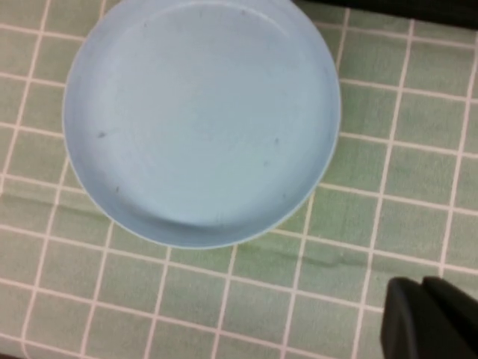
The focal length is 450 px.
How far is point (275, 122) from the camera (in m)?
0.359
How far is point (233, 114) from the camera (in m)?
0.367
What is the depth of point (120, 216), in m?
0.352
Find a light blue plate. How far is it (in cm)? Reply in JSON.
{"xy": [202, 108], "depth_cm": 37.1}
